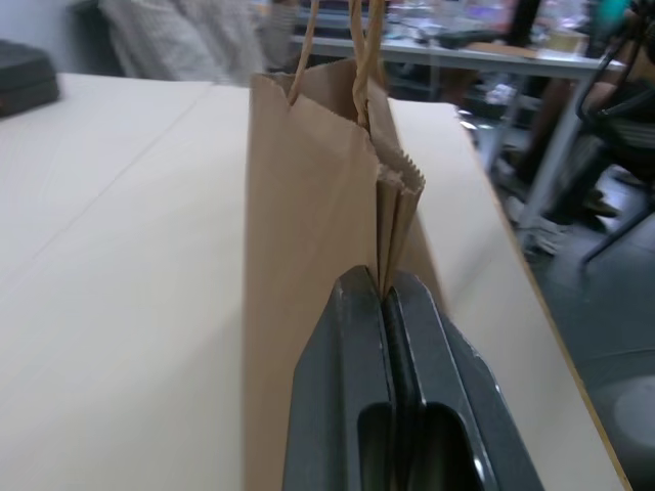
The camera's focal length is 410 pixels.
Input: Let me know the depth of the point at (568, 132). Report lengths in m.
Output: 1.133
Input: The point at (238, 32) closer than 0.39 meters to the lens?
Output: Nope
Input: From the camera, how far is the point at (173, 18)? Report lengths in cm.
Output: 85.0
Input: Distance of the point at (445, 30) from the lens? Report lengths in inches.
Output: 43.8
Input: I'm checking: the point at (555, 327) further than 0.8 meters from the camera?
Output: Nope
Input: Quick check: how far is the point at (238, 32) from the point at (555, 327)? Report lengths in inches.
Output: 36.5
